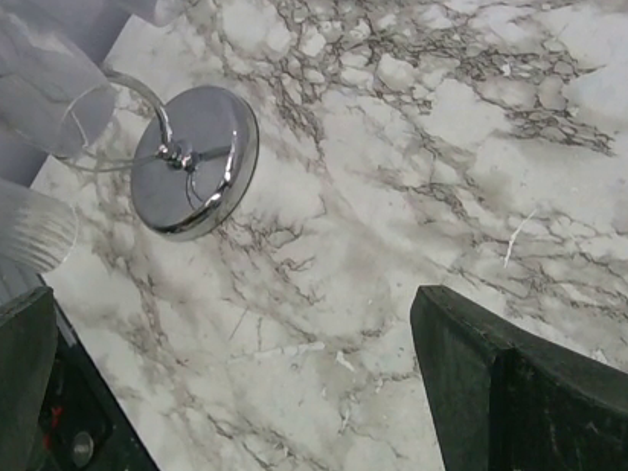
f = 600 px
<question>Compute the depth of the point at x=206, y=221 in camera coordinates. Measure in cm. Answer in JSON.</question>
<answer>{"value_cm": 51.2}</answer>
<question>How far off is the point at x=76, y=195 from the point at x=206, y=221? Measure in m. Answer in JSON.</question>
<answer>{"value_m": 0.222}</answer>
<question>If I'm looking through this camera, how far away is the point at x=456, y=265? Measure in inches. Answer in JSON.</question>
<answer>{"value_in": 15.3}</answer>
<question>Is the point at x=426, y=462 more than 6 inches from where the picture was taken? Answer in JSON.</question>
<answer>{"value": true}</answer>
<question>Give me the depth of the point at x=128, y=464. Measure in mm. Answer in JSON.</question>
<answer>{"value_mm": 498}</answer>
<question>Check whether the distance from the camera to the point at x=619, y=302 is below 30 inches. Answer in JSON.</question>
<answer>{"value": true}</answer>
